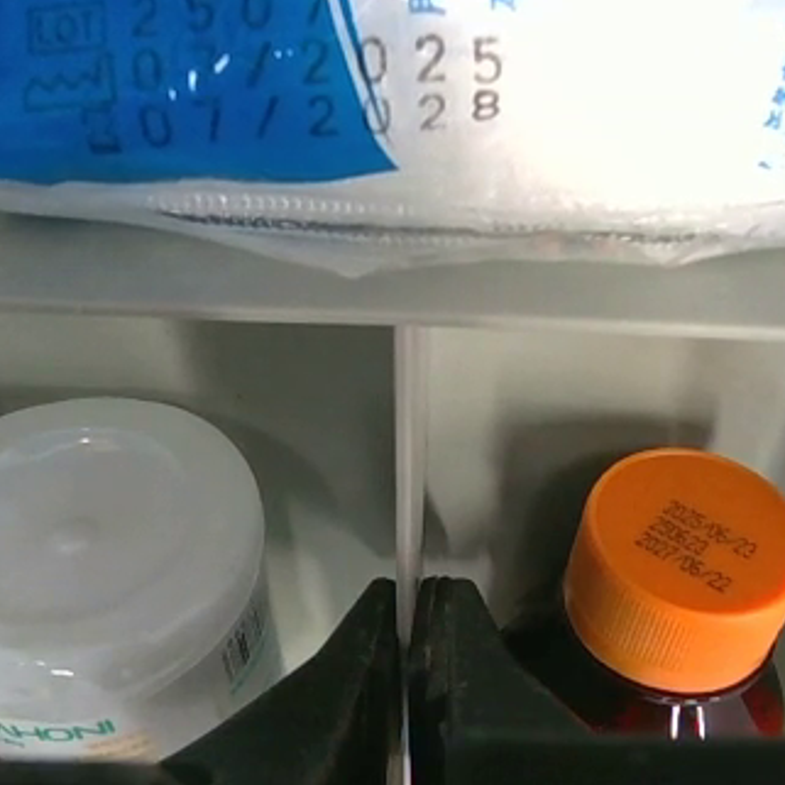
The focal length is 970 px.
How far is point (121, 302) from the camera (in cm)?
8.5
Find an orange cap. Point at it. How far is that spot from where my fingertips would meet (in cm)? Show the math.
Where the fingertips would meet: pixel (414, 589), depth ≈ 14.9 cm
Orange cap: pixel (685, 575), depth ≈ 11.6 cm
Ahead = object depth - fingertip depth = 11.6 - 14.9 = -3.3 cm
Right of the fingertips ≈ 3.4 cm
Down from the fingertips ≈ -0.5 cm
Straight-line distance = √(ahead² + right² + down²) = √((-3.3)² + 3.4² + (-0.5)²) = 4.8 cm
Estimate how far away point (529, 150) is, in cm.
7.2
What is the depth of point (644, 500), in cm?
12.4
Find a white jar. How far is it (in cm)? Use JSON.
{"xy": [64, 571], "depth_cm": 11.2}
